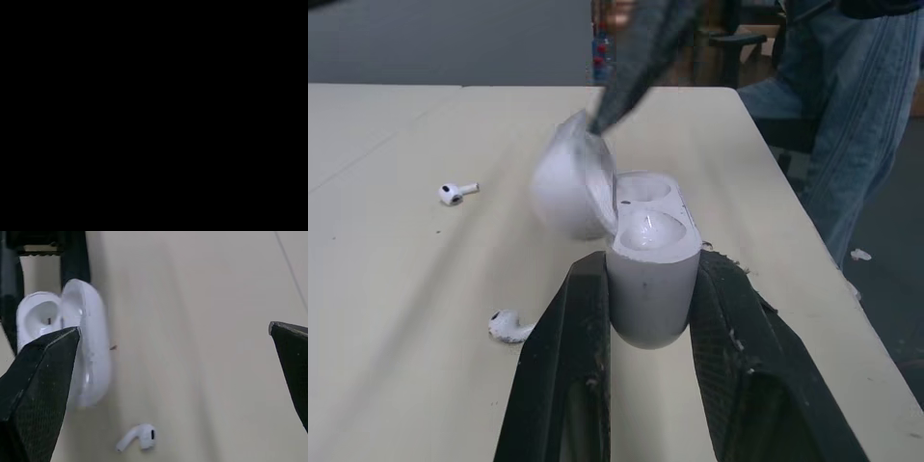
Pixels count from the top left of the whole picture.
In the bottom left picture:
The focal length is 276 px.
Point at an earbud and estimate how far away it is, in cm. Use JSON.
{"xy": [145, 436], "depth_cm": 20.9}
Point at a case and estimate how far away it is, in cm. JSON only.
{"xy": [80, 348], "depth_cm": 10.3}
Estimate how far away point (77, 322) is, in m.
0.109
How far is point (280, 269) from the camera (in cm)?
34.2
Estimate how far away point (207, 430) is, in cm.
22.5
